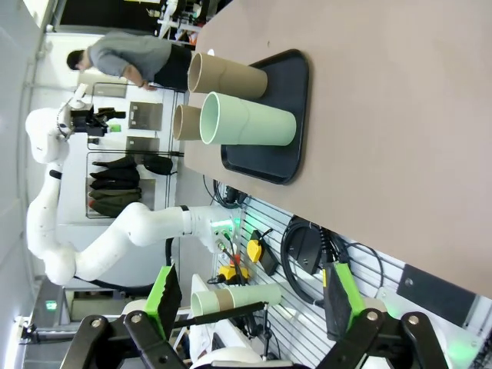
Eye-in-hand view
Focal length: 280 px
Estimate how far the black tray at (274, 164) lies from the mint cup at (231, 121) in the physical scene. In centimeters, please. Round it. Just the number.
17
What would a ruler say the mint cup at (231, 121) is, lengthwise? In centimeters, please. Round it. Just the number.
17
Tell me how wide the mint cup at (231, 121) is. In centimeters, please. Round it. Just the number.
7
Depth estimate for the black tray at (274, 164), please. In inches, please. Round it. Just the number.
22
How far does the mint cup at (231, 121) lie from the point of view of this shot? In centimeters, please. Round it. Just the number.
42
